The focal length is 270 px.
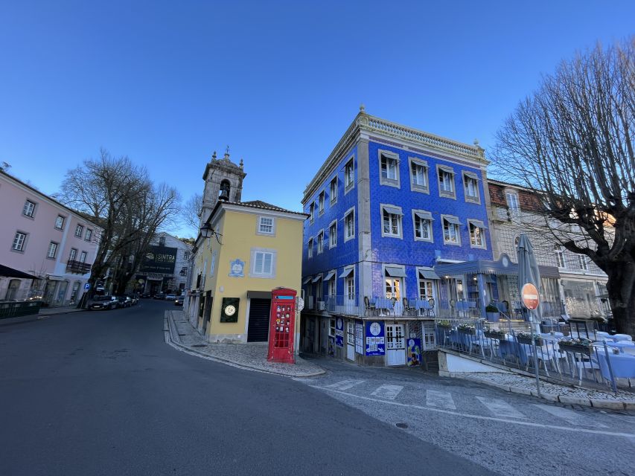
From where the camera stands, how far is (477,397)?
7.11 metres

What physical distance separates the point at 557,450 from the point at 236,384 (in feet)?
21.7

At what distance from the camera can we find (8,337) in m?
11.7

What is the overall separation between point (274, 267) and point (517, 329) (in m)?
13.7

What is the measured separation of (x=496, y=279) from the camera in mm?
17969

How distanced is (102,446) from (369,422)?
13.6 feet

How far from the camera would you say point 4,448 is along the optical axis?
3.50 m

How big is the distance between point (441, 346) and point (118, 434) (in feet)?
41.3

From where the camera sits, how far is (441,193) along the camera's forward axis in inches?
744

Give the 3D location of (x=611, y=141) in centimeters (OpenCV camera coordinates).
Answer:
(1143, -375, 1045)

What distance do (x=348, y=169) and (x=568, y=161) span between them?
38.0 feet

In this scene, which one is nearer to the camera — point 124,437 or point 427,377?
point 124,437

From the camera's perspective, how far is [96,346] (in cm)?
1104

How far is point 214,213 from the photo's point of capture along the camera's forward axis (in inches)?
712

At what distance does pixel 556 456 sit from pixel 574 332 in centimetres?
1693

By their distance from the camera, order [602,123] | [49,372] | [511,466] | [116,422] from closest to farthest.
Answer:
[511,466], [116,422], [49,372], [602,123]

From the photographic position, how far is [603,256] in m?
11.6

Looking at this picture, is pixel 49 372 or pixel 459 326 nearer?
pixel 49 372

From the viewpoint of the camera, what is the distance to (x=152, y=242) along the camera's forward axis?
5703 cm

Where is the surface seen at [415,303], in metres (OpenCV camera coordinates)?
(5.55, 3.70, 15.29)

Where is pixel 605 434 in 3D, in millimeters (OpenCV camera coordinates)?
(5148, 3518, 4805)

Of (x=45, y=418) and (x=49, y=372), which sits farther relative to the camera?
(x=49, y=372)

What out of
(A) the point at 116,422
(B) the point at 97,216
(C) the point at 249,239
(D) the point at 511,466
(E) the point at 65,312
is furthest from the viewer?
(B) the point at 97,216
